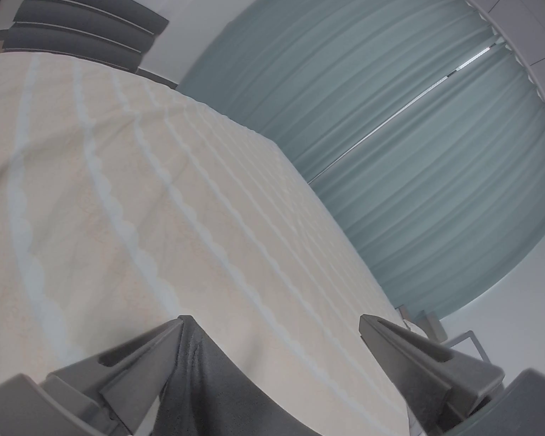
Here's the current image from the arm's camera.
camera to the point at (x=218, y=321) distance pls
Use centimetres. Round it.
The point at (x=218, y=321) sits about 14 centimetres away.

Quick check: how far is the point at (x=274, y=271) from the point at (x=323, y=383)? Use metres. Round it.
Somewhere around 0.16 metres.

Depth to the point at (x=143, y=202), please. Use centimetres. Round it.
The camera is 15 centimetres from the point at (x=143, y=202).

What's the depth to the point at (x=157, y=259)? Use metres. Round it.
It's about 0.13 metres away.

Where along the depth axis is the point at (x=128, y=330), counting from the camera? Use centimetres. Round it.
Roughly 8 centimetres.

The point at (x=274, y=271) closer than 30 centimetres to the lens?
Yes

